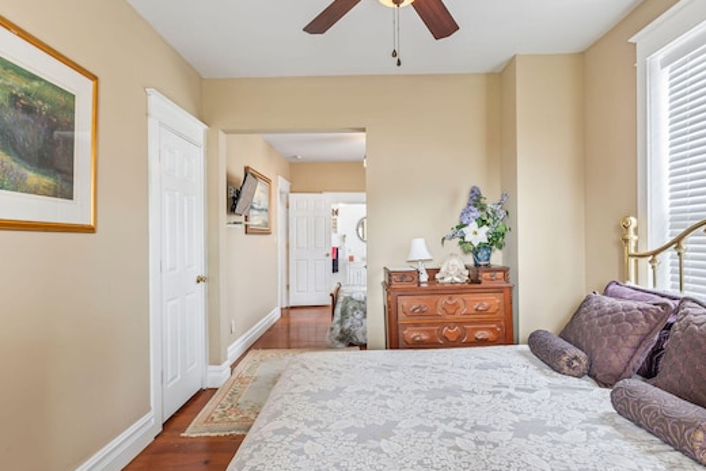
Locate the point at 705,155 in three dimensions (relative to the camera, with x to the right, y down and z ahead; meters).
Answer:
(1.74, -0.40, 1.80)

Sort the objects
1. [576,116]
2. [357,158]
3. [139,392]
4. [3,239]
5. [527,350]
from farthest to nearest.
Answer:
1. [357,158]
2. [576,116]
3. [139,392]
4. [527,350]
5. [3,239]

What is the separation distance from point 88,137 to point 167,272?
3.52ft

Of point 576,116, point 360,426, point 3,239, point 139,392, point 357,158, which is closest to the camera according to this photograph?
point 360,426

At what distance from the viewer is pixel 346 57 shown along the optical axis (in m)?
2.88

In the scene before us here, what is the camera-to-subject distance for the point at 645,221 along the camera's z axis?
2.15 meters

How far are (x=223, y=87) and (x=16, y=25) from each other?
5.92ft

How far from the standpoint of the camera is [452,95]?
317 centimetres

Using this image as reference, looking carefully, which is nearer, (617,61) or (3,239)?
(3,239)

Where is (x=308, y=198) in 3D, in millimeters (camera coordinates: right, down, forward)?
(-758, -638, 6453)

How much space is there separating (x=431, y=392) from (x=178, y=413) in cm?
218

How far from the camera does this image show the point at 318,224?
254 inches

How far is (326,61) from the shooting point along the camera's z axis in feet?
9.66

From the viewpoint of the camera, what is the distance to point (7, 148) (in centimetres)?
146

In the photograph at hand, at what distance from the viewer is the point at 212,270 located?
3.29 meters

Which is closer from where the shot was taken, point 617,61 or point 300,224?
point 617,61

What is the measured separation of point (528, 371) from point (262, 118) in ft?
9.06

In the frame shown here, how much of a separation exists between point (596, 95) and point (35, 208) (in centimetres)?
336

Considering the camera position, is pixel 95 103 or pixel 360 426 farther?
pixel 95 103

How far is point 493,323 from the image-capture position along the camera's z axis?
2684 millimetres

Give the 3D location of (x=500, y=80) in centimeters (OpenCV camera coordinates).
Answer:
(126, -132, 314)

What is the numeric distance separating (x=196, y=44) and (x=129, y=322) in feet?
6.43

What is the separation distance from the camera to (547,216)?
9.32ft
